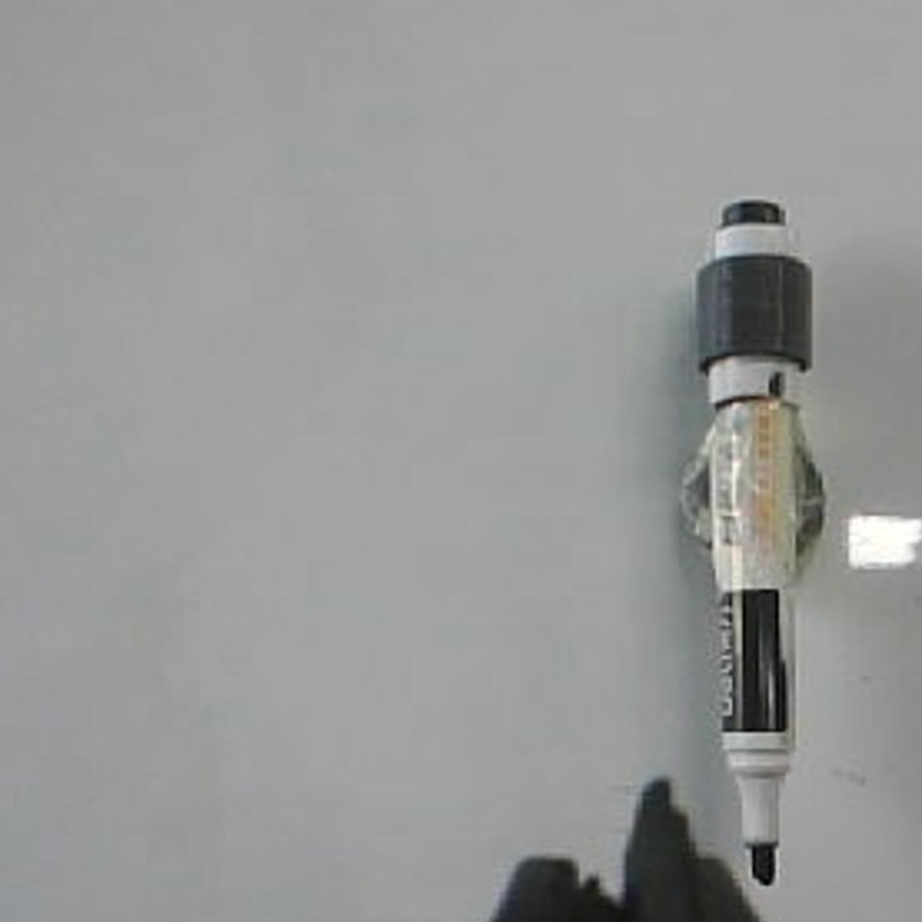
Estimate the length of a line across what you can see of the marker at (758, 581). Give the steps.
Physical span ≈ 13.4 cm
Endpoints: (736, 204), (775, 862)
Span in the image = √((775 − 736)² + (862 − 204)²) = 659 px
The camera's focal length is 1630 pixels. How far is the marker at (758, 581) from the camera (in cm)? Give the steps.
Depth = focal length × physical span / span in the image = 1630 × 13.4 / 659 = 33.1 cm
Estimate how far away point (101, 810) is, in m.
0.359
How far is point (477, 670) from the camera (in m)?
0.356
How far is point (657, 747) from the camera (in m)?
0.354
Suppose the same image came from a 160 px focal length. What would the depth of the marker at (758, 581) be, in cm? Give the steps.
Depth = focal length × physical span / span in the image = 160 × 13.4 / 659 = 3.3 cm
